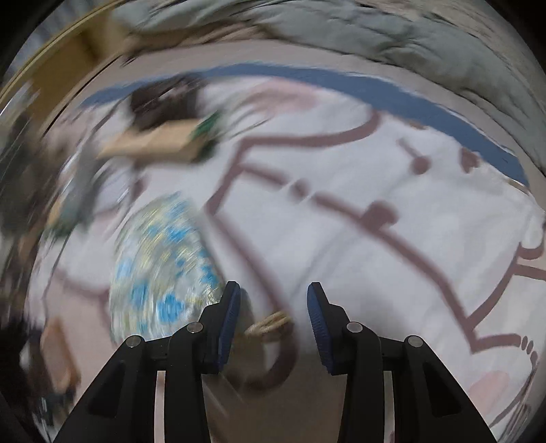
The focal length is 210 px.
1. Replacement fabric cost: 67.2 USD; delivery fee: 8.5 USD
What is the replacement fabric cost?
The replacement fabric cost is 67.2 USD.
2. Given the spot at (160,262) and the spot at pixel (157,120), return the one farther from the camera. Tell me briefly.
The spot at pixel (157,120) is further away.
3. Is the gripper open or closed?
The gripper is open, with a gap between its two black fingers.
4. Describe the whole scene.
Two black gripper fingers reach in from the bottom over a white cloth with reddish-brown line patterns and a blue band near its far edge. Several blurry objects sit on the left side, including a pale rounded item with green and blue markings and a tan item with a green end. The right side of the cloth is mostly clear.
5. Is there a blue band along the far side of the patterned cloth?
Yes, a blue band runs along the far side of the cloth.
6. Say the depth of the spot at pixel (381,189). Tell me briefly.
I'd estimate 13.4 cm.
